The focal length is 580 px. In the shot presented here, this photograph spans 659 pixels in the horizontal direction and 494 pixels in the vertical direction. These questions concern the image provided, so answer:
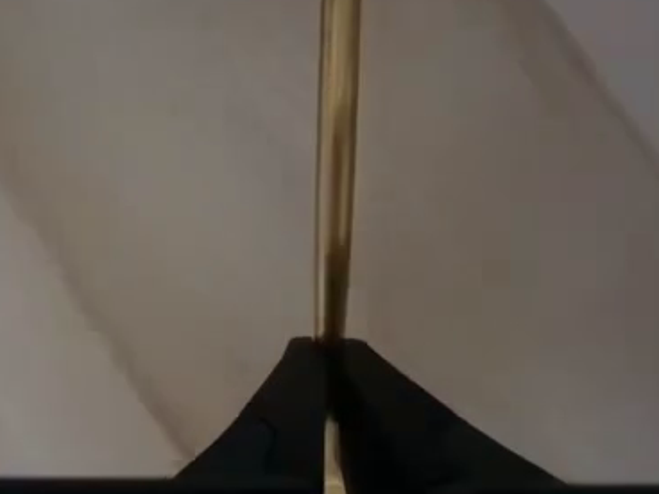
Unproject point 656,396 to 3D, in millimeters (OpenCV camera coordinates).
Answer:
(74, 34, 135)

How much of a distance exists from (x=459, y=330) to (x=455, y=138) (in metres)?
0.045

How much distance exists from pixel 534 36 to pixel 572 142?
2.5cm

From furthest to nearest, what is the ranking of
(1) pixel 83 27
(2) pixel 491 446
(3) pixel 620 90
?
1. (1) pixel 83 27
2. (3) pixel 620 90
3. (2) pixel 491 446

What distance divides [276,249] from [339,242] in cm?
1.6

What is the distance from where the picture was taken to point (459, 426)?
72 millimetres

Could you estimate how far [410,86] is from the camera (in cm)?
13.9

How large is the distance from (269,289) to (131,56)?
7.1cm

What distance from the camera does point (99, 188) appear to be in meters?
0.156

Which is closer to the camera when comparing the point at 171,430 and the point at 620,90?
the point at 620,90

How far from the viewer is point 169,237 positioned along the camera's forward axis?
15.4cm

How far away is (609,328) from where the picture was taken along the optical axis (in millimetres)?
135

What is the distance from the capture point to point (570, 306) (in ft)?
0.448

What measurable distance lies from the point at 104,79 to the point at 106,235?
4.2 centimetres

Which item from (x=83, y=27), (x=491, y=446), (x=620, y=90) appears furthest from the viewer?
(x=83, y=27)

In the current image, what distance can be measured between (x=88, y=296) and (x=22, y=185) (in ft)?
0.123

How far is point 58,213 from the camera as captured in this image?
160 mm

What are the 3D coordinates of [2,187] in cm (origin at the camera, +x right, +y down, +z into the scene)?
(-9.5, -1.8, 16.2)

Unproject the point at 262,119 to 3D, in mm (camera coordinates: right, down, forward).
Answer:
(-17, -32, 146)

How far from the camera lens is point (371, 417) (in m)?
0.076

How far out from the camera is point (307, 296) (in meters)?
0.148

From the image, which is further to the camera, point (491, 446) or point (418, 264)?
point (418, 264)

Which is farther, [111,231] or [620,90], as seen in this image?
[111,231]
